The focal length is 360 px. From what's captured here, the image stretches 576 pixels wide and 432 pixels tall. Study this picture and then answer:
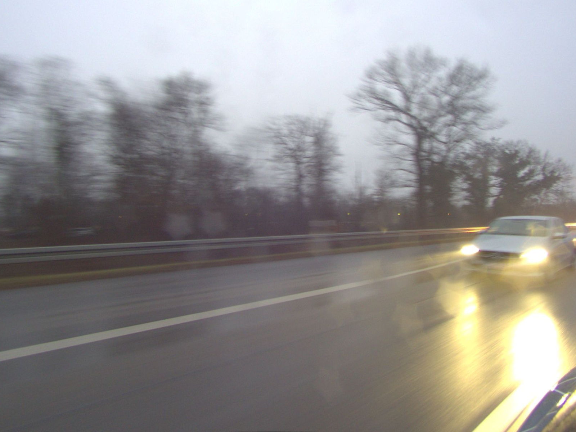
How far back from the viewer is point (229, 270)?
9492mm

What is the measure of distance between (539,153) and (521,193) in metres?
7.42

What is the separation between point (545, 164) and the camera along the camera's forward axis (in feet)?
209

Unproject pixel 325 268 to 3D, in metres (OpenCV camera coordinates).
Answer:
(1.03, 1.38, 9.86)

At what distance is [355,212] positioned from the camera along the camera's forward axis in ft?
170

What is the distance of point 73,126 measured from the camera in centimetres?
3960

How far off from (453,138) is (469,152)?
258cm

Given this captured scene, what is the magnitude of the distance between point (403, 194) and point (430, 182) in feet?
16.6

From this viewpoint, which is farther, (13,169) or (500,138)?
(500,138)

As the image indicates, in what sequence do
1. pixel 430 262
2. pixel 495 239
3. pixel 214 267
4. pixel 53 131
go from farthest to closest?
pixel 53 131 → pixel 430 262 → pixel 214 267 → pixel 495 239

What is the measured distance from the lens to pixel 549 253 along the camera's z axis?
328 inches

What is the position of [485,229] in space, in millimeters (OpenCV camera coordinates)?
(4791, 327, 8887)

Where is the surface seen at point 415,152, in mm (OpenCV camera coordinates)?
(15077, -7205, 42838)

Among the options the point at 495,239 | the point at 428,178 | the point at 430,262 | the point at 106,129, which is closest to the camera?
the point at 495,239

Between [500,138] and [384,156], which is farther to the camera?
[500,138]

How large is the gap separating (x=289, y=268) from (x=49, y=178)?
106ft

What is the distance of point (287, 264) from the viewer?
34.8 ft

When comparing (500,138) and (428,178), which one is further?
(500,138)

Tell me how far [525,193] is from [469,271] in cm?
7182

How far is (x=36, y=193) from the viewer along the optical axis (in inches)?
1311

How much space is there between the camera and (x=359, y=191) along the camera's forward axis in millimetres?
54174

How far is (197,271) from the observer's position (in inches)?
365

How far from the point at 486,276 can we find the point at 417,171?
126 feet
